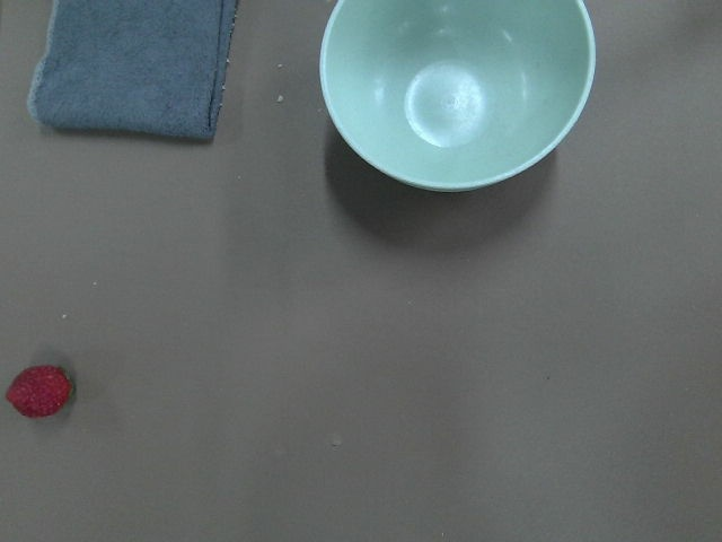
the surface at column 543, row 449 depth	11.2 inches
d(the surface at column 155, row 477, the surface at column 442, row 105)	11.0 inches
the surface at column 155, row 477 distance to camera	12.3 inches
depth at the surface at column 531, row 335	11.5 inches
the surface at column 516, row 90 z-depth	11.6 inches
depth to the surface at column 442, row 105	12.0 inches
